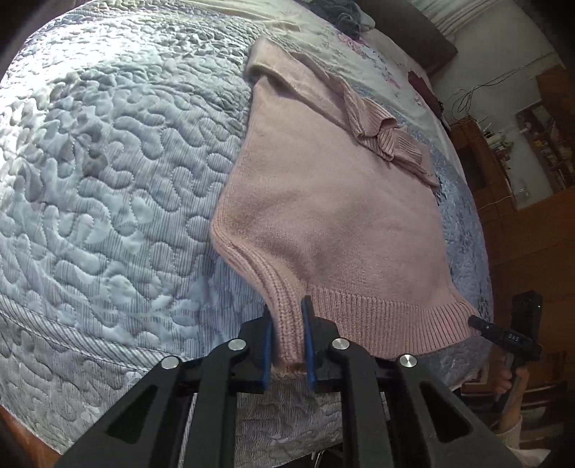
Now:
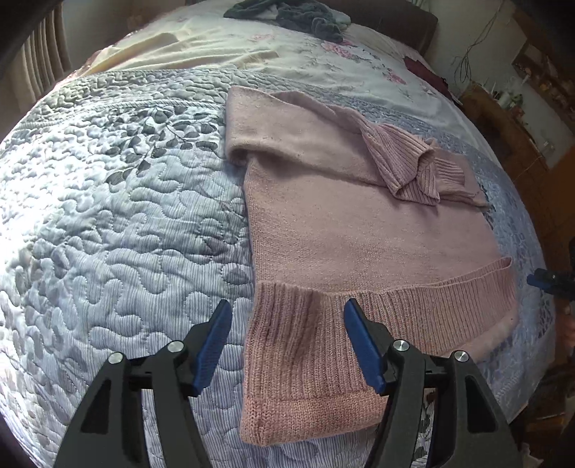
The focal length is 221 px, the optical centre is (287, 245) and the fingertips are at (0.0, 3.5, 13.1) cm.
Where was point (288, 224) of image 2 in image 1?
[276, 115]
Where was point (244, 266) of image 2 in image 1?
[241, 124]
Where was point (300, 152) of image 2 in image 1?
[295, 86]
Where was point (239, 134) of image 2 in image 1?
[258, 62]
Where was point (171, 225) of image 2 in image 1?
[203, 85]
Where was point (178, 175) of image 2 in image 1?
[213, 67]
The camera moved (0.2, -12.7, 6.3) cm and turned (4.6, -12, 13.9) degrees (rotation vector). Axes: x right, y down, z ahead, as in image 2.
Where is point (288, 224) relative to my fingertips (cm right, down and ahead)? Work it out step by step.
Match in image 1: (276, 115)
Lens distortion: too large to triangulate
Depth ~ 19.9 cm
Right of the camera = (x - centre x) * depth / focal length = (288 - 287) * 19.9 / 221 = 0.1 cm
Down from the camera = (y - centre y) * depth / focal length = (224 - 245) * 19.9 / 221 = -1.9 cm
Offset = (right, down, depth) - fingertips = (0.1, -1.9, 19.9) - (0.0, 3.5, 13.1) = (0.1, -5.4, 6.8) cm
Between the fingers? no
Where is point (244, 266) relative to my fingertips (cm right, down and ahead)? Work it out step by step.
Match in image 1: (241, 124)
Lens distortion: too large to triangulate
Depth ~ 17.6 cm
Right of the camera = (x - centre x) * depth / focal length = (244 - 287) * 17.6 / 221 = -3.4 cm
Down from the camera = (y - centre y) * depth / focal length = (266 - 245) * 17.6 / 221 = 1.7 cm
Offset = (right, down, depth) - fingertips = (-3.4, 1.7, 17.6) - (0.0, 3.5, 13.1) = (-3.4, -1.8, 4.5) cm
Between the fingers? no
